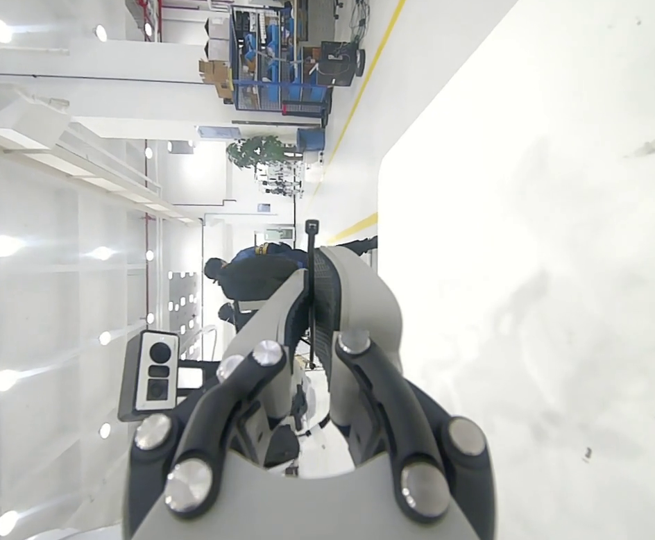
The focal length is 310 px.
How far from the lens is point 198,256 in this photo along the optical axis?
714.9 centimetres

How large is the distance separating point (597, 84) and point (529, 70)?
7.9 cm

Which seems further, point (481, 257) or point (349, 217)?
point (349, 217)

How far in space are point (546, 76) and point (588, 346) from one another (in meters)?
0.221

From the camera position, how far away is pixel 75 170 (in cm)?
480.5

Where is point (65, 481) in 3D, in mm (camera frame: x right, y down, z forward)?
(-3696, 2963, 4153)

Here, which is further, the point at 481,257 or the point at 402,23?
the point at 402,23

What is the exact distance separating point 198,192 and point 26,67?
137.88 inches

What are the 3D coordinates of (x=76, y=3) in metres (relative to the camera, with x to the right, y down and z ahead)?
(-4.060, -4.307, 4.700)

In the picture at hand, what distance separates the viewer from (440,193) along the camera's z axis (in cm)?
44.1

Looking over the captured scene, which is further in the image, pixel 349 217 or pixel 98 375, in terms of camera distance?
pixel 98 375

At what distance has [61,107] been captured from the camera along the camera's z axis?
4180 millimetres

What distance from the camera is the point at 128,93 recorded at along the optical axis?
4350 mm

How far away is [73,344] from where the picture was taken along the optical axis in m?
4.543

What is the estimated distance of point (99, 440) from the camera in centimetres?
480.2

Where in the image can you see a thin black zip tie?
(312, 228)

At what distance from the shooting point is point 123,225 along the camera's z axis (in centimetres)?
610.8

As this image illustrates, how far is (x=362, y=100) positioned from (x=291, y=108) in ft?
6.664
